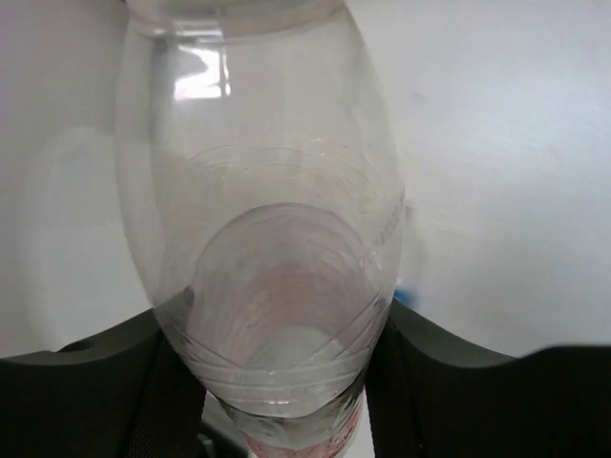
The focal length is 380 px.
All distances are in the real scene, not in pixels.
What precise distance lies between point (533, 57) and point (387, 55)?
0.562 feet

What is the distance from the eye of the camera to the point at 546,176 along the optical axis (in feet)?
1.245

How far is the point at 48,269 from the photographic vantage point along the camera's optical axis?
667 millimetres

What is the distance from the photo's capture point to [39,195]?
0.641 metres

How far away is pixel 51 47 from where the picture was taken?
61.3 cm

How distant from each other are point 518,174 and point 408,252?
0.151m

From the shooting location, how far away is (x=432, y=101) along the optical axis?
0.449 metres

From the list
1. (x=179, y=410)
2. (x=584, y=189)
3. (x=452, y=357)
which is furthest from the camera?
(x=584, y=189)

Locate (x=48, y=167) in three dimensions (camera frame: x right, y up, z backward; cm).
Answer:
(-44.8, 11.7, -64.3)

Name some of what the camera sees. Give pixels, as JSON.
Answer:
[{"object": "clear bottle", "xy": [267, 239]}]

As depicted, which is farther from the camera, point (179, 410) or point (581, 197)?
point (581, 197)

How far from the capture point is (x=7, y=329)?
649 mm

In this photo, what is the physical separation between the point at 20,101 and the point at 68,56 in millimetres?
111

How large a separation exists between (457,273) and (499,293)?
4.9cm

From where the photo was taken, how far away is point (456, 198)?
1.421 ft

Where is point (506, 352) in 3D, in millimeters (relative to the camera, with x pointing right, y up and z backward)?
(218, -128, -403)

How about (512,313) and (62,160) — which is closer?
(512,313)

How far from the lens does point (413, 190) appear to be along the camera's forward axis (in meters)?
0.464
